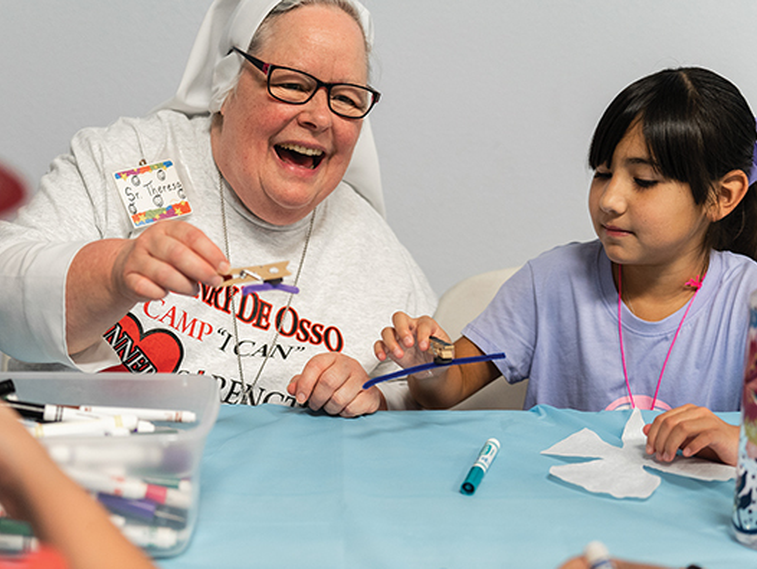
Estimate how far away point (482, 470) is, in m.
0.992
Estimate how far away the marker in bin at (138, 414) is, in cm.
92.3
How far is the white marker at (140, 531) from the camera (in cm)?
76.4
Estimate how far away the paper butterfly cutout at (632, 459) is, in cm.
102.0
